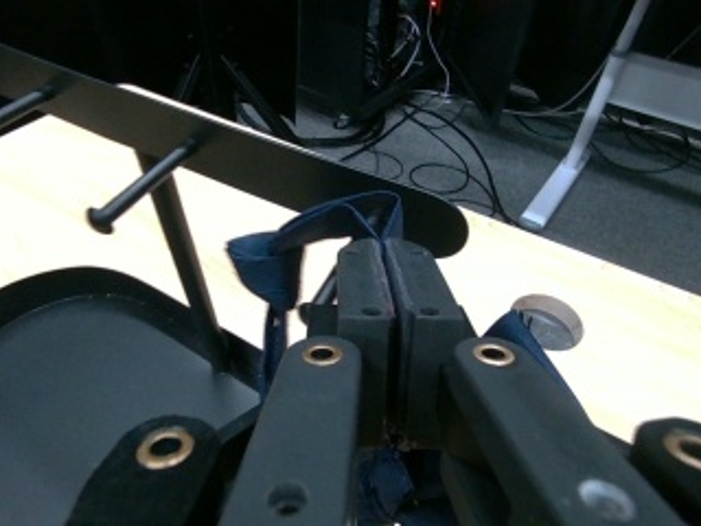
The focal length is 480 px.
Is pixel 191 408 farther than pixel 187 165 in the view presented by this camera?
Yes

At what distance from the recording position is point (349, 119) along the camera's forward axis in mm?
1613

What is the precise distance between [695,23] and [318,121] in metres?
1.155

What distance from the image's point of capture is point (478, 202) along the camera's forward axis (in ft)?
4.696

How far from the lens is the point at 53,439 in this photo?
26.6 cm

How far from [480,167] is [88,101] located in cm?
149.8

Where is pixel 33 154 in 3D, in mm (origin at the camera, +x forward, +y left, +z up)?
(466, 316, 109)

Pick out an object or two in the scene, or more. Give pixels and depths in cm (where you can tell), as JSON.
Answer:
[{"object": "wooden table", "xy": [667, 351], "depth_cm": 31.9}, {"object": "dark blue fabric strap", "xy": [263, 268]}, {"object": "black peg rail", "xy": [207, 136], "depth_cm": 14.9}]

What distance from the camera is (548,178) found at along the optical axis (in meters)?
1.472

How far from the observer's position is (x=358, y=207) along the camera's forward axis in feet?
0.408

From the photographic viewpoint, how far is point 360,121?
1609 millimetres

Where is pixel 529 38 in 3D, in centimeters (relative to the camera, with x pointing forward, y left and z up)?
(171.0, -64.0, 80.6)

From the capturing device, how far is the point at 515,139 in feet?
5.485

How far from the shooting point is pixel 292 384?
65 millimetres

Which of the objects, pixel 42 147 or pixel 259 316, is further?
pixel 42 147

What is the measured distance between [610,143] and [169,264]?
5.587 feet

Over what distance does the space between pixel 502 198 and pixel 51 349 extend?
4.386 feet

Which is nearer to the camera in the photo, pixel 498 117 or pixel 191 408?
pixel 191 408
